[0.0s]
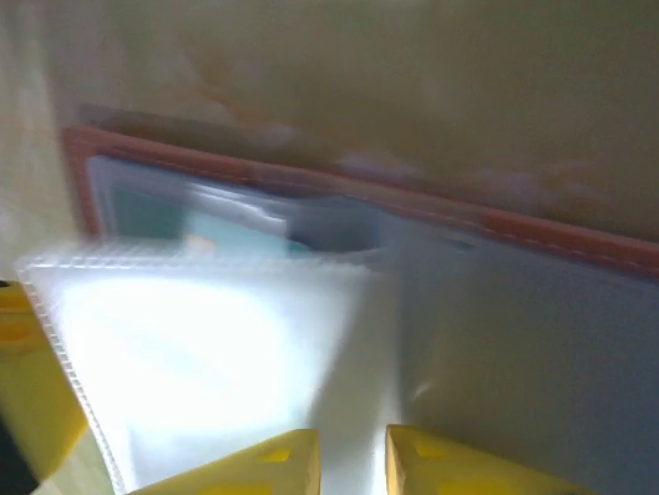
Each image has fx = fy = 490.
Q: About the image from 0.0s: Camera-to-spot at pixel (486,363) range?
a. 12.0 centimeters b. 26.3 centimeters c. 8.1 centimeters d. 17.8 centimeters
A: c
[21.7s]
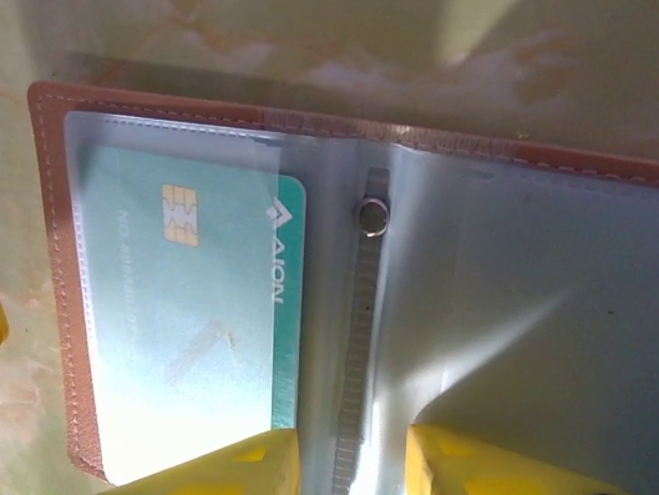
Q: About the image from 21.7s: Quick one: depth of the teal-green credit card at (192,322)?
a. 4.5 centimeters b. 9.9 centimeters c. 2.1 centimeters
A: b
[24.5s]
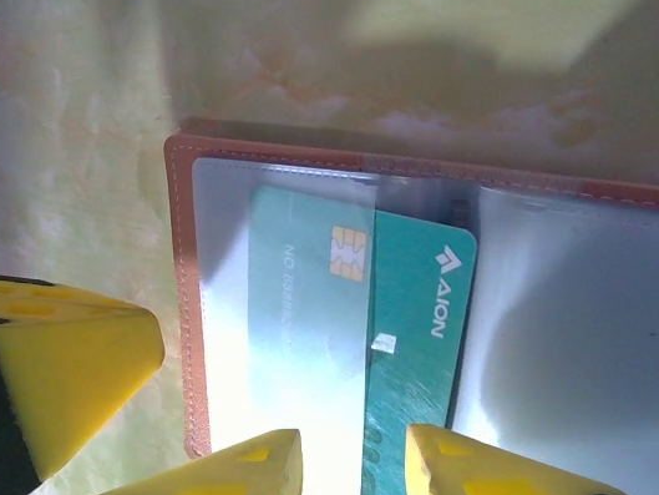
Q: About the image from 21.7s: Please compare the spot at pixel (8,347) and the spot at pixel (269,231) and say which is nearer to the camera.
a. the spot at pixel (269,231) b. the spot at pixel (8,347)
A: a
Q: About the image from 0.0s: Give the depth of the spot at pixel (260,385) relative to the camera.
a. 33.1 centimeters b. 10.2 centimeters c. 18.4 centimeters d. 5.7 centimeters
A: b
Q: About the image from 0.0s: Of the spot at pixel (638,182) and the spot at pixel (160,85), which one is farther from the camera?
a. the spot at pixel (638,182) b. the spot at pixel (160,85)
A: b
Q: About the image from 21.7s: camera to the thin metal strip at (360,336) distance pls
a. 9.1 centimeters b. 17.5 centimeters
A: a
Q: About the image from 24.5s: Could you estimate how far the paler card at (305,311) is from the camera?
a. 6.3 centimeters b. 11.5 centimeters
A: b
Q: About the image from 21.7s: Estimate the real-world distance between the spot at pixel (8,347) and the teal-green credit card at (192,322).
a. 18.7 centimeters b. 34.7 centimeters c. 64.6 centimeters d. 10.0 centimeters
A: d
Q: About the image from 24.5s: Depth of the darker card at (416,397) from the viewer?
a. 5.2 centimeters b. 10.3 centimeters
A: b
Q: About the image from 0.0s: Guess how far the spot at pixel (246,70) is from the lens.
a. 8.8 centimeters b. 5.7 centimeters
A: a
